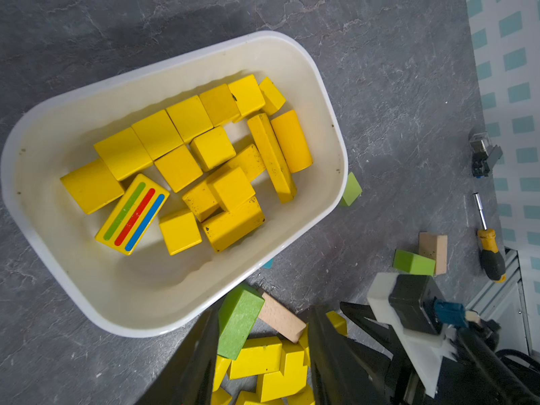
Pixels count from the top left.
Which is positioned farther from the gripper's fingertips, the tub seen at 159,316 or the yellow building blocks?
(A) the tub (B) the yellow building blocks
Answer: B
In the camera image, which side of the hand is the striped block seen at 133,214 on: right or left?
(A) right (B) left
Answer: B
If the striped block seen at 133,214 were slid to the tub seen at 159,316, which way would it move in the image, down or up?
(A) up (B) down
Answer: B
